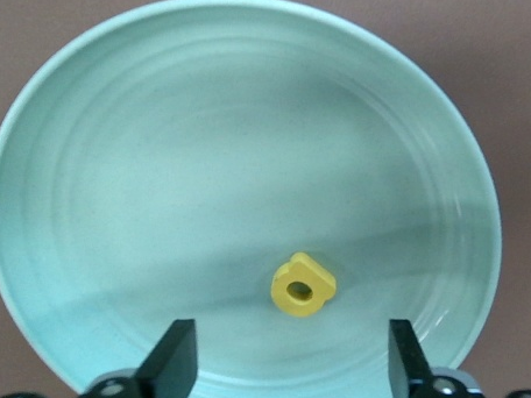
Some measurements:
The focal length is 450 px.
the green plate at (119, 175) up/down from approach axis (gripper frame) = 5.7 centimeters up
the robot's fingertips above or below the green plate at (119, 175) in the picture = below
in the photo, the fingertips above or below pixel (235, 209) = below
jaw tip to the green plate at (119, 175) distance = 9.6 centimeters
